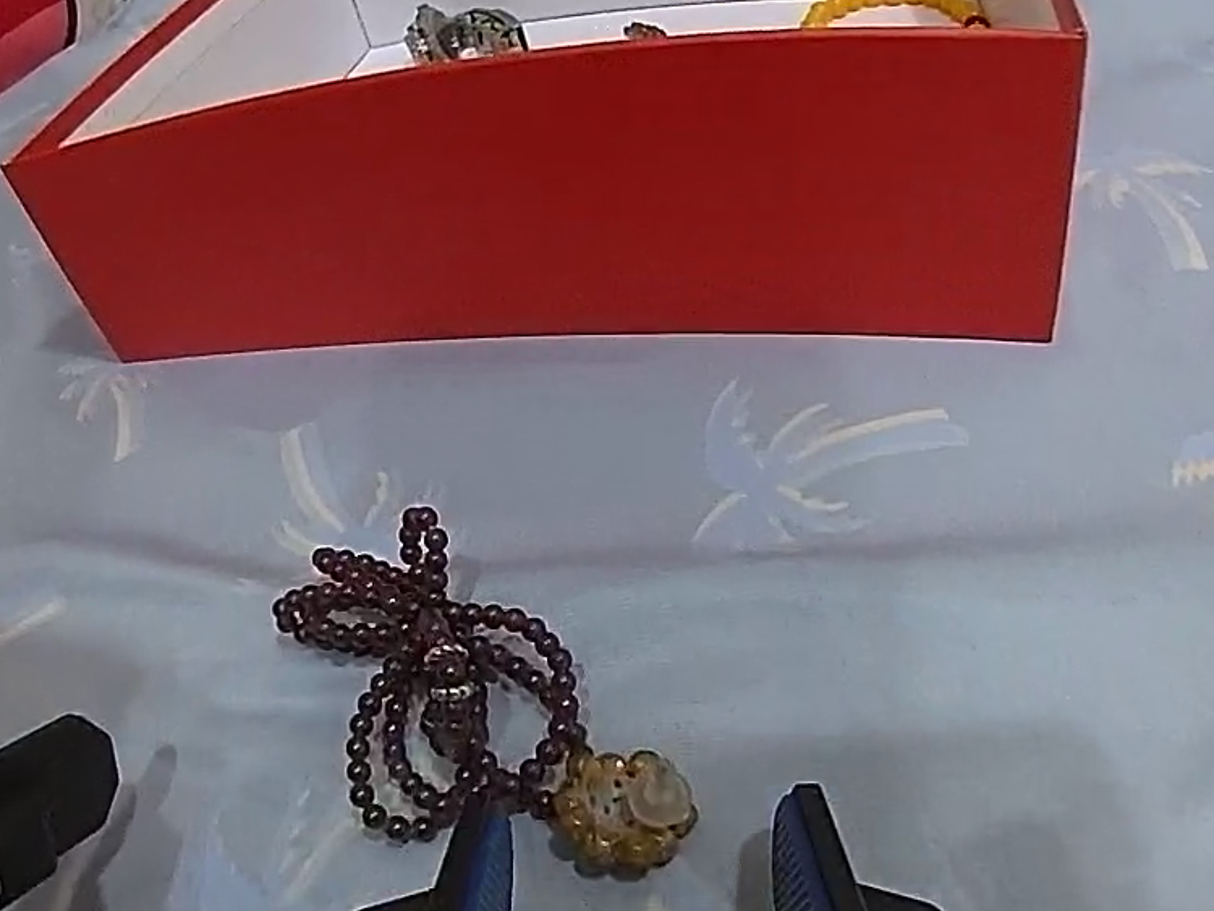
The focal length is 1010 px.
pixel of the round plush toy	not in frame
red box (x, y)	[567, 217]
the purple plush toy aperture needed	not found
